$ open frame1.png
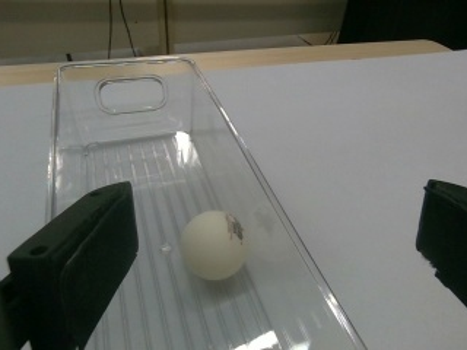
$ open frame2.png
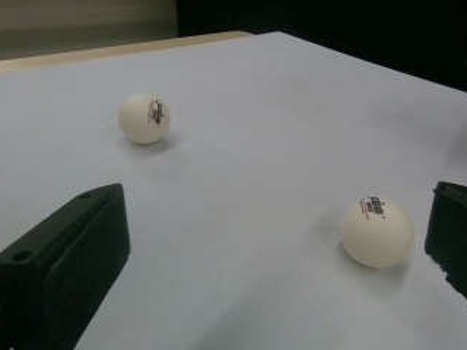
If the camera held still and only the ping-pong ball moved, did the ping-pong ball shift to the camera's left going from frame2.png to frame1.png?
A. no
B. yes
B
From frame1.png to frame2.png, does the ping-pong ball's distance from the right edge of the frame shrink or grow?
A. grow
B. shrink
B
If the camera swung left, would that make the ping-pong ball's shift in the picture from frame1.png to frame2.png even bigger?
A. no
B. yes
B
